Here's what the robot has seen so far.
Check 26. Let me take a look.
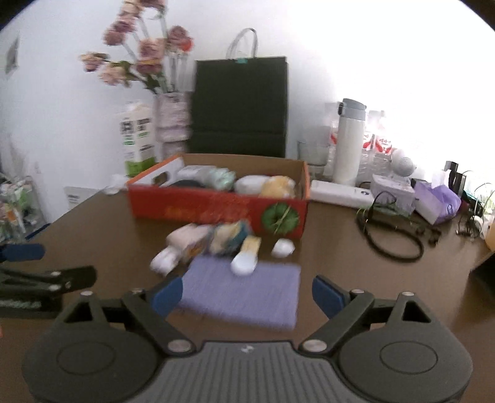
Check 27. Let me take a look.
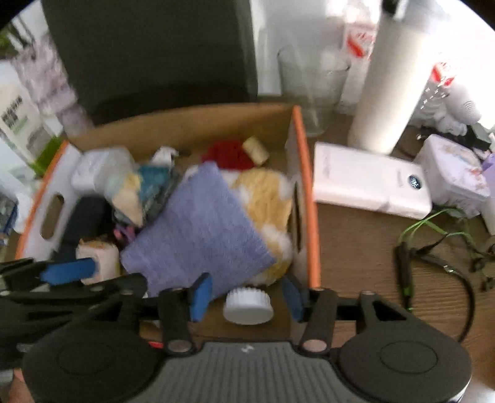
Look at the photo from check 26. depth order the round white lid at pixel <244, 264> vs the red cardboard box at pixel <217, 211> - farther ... The red cardboard box.
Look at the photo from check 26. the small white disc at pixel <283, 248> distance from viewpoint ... 331 mm.
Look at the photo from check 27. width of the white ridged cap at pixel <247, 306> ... 38 mm.
